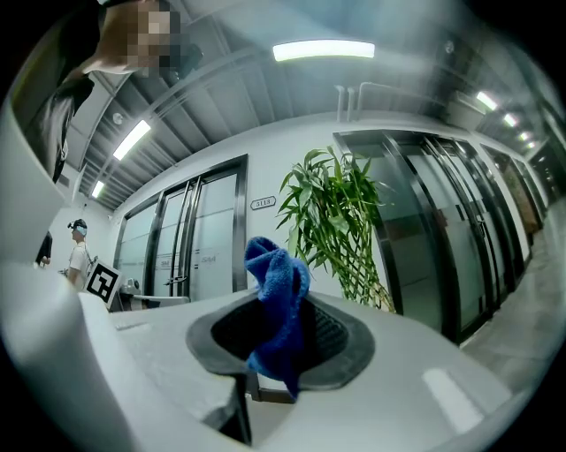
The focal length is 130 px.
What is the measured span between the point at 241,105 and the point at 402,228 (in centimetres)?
255.0

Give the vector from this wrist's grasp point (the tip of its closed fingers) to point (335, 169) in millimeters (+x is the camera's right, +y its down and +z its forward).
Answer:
(244, -313, 468)

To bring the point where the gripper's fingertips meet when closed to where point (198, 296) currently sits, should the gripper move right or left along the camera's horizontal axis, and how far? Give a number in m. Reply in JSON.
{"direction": "left", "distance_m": 0.906}

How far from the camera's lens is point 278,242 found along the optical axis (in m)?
1.121

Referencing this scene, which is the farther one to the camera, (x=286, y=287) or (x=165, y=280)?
(x=165, y=280)

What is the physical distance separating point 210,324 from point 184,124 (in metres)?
2.789

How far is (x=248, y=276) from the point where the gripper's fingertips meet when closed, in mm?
1086

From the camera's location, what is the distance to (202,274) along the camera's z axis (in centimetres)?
124.0

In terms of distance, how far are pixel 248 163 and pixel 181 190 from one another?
124.4 centimetres

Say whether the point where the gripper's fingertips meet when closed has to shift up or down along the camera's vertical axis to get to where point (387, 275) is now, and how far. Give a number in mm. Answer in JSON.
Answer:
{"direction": "down", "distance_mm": 345}

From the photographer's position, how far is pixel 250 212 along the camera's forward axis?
4.241ft

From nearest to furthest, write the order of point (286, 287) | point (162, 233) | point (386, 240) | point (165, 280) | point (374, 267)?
point (286, 287) < point (374, 267) < point (386, 240) < point (165, 280) < point (162, 233)

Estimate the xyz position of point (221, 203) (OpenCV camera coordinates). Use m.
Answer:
(-0.762, -0.254, 1.506)

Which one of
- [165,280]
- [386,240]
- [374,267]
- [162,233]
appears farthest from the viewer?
[162,233]

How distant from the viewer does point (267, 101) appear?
1529mm

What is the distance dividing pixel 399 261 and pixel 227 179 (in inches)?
81.32

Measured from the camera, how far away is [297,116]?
70.74 inches

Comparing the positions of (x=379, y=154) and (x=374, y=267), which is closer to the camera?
(x=374, y=267)

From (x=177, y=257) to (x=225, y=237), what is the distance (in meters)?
0.754

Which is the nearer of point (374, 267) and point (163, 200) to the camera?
point (374, 267)

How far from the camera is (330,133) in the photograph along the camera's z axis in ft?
4.847

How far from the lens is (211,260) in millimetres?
1270

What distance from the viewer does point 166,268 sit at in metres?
1.356

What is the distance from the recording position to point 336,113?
1.649 metres

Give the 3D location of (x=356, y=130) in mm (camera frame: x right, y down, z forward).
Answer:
(954, -1255, 1423)

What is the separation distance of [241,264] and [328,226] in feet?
2.859

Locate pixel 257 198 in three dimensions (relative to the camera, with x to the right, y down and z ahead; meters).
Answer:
(-0.277, -0.271, 1.333)
